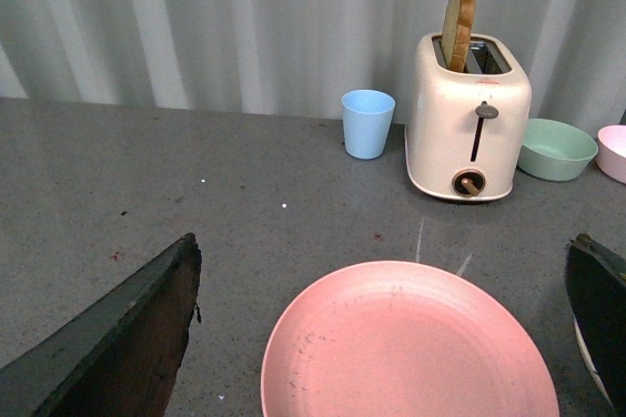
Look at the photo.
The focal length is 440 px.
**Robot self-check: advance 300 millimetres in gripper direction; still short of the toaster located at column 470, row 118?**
yes

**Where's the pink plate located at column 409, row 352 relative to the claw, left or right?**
right

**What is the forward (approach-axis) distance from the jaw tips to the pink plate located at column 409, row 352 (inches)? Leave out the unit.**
6.9

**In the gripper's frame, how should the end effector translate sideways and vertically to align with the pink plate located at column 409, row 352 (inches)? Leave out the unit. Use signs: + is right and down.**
2.0, 10.9

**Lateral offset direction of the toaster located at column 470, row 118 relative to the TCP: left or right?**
right

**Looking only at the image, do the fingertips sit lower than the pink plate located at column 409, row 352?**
no

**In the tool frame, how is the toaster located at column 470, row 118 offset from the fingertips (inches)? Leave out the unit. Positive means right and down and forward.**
5.4, 5.6, 14.8

